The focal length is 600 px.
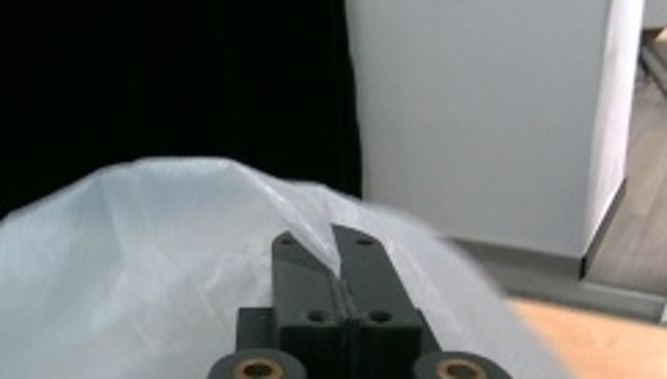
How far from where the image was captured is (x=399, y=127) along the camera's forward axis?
6.530 feet

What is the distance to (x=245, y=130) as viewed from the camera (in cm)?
169.8

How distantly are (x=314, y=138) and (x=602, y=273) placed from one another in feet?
3.187

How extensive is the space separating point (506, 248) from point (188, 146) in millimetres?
1042

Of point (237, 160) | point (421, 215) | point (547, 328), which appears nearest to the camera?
point (547, 328)

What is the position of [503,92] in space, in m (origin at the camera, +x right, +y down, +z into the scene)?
(0.482, -0.275, 1.805)

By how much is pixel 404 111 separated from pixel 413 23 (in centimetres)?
26.6

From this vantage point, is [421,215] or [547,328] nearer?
[547,328]

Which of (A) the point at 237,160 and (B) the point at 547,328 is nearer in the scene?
(B) the point at 547,328

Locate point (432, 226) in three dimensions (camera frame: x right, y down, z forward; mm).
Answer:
(326, 128, 2049)

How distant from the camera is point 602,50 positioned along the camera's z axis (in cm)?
166.6

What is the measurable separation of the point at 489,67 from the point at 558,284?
2.209 ft

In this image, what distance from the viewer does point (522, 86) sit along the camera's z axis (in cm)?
178.0

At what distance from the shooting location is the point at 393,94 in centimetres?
196.0

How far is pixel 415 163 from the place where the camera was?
2003 millimetres

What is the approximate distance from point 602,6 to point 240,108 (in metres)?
0.968

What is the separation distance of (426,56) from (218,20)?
0.657 metres

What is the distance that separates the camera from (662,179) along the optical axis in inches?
101.75

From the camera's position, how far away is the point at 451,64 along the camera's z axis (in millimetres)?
1846

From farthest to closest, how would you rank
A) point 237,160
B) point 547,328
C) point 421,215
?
1. point 421,215
2. point 237,160
3. point 547,328

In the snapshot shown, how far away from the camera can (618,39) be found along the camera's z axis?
6.153 ft

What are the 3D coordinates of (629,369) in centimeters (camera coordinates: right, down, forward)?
(22.6, 13.9, 47.2)
